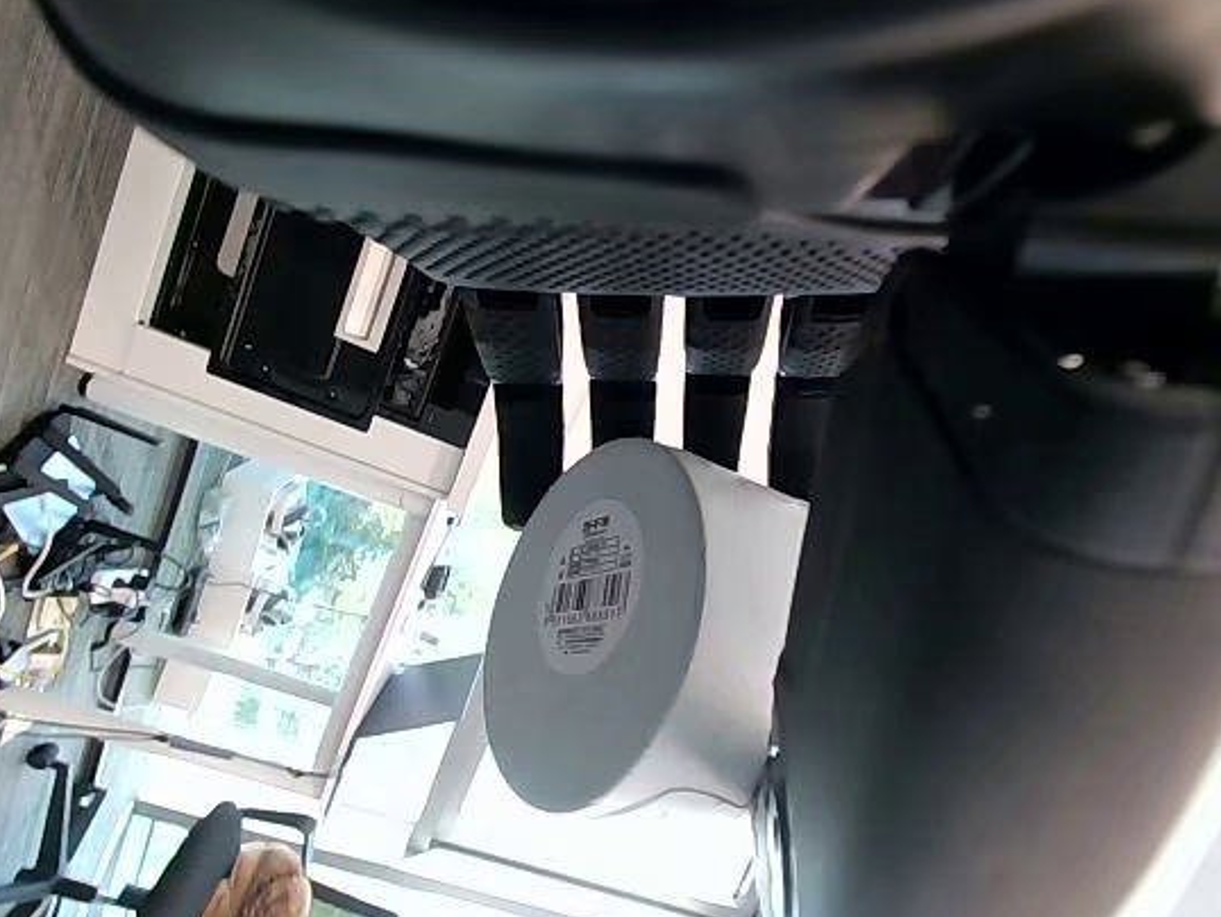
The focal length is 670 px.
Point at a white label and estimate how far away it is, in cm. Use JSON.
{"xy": [598, 564], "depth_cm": 11.3}
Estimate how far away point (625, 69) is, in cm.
4.3
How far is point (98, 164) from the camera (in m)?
1.130
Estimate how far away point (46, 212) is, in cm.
106.5
